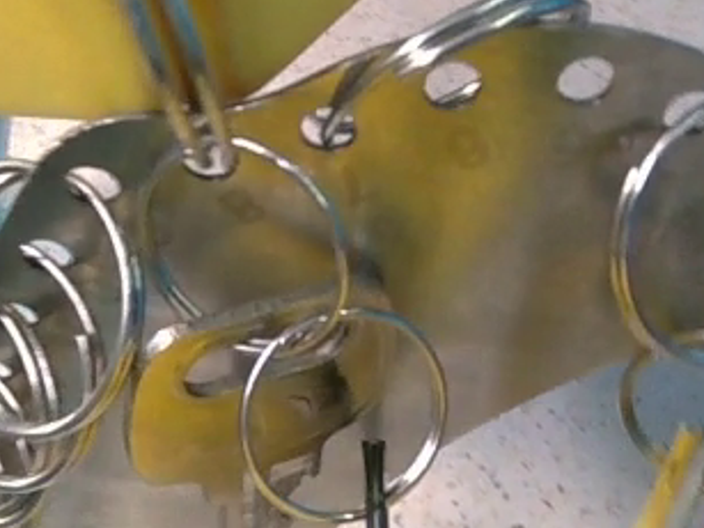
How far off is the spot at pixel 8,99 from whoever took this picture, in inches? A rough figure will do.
3 inches.
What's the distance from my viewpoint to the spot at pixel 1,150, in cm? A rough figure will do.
45 centimetres.
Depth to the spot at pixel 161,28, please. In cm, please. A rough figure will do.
6 centimetres.
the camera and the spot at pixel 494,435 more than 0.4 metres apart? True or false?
False.
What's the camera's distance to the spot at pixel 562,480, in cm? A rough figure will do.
32 centimetres.
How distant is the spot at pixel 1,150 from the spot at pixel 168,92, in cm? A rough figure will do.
43 centimetres.
